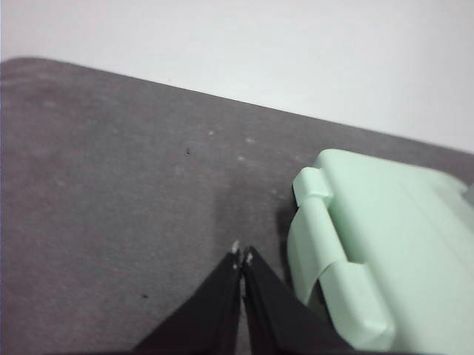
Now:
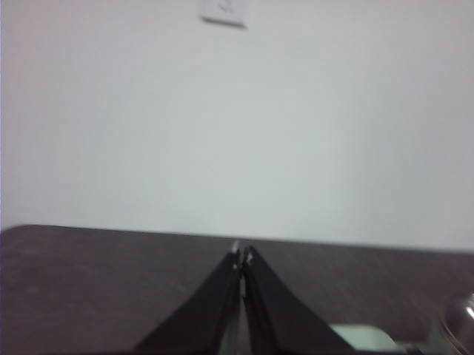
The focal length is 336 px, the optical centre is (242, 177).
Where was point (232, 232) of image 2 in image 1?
[264, 100]
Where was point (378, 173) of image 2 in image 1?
[443, 50]
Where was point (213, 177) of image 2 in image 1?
[253, 26]
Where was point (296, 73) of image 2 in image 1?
out of view
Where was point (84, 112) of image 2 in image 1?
out of view
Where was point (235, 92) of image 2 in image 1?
out of view
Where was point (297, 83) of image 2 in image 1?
out of view
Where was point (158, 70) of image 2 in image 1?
out of view
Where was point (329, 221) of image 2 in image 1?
[374, 103]
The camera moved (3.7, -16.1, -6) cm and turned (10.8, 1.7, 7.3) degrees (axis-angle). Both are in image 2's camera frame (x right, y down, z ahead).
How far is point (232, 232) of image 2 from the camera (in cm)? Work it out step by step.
Same point in image 1: (264, 100)
Lens distortion: small
Without the rotation = (264, 100) rotated by (-10.8, -1.7, -7.3) degrees = (248, 163)
Disparity in y = 163 − 232 = -69 px
Pixels from centre = 163 − 177 = -14 px
Depth = (focal length × move down − pixels from centre × move ahead) ÷ disparity = (336 × (-16.1) − (-14) × (-6)) ÷ (-69) = (-5409.6 − 84) ÷ (-69) = -5493.6 ÷ (-69) = 79.6 cm
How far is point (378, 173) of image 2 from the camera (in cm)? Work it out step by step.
Same point in image 1: (443, 50)
Lens distortion: small
Without the rotation = (443, 50) rotated by (-10.8, -1.7, -7.3) degrees = (406, 98)
Disparity in y = 98 − 173 = -75 px
Pixels from centre = 98 − 177 = -79 px
Depth = (focal length × move down − pixels from centre × move ahead) ÷ disparity = (336 × (-16.1) − (-79) × (-6)) ÷ (-75) = (-5409.6 − 474) ÷ (-75) = -5883.6 ÷ (-75) = 78.4 cm
